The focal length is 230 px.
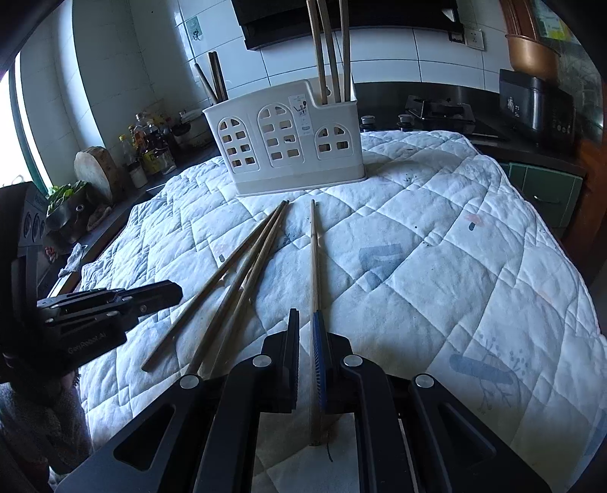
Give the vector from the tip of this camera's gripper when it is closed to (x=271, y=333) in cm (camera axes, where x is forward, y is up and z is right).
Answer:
(3.2, -1.8, -2.3)

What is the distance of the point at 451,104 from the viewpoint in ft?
1.801

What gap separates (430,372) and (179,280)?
24.1 cm

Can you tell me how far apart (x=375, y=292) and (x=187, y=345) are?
152 millimetres

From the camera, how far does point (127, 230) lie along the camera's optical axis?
0.388m

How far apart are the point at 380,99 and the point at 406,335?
996 millimetres

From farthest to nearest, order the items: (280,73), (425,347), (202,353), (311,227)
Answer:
(280,73) → (311,227) → (202,353) → (425,347)

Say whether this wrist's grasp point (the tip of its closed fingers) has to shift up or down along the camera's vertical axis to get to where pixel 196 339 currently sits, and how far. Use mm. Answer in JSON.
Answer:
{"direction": "down", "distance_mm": 28}

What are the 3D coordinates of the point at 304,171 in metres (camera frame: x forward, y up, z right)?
(0.291, 0.114, 0.003)

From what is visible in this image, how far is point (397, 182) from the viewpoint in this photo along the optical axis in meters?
0.273

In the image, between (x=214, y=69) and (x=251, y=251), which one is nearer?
(x=251, y=251)

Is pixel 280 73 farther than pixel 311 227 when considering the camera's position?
Yes

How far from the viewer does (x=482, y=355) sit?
10.6cm

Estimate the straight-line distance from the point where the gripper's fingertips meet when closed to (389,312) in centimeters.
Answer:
6.2

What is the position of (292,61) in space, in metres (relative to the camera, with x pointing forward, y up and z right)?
(0.738, 0.846, -0.044)

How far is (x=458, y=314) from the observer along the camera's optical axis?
133mm

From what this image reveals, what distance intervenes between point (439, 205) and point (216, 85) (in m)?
0.346

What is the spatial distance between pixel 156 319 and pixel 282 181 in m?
0.232

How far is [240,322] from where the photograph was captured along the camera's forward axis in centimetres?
17.1

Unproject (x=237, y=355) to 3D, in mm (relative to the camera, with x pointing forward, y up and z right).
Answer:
(150, -68, -46)

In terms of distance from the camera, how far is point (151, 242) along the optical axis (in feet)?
1.029

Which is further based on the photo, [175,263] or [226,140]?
[226,140]

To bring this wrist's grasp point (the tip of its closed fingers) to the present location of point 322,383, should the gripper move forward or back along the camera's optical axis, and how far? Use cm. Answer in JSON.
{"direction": "back", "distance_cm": 5.7}

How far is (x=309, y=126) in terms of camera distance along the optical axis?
0.246m

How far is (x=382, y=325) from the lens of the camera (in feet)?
0.473

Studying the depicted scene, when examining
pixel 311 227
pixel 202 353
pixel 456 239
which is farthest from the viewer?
pixel 311 227

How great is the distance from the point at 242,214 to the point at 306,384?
0.227m
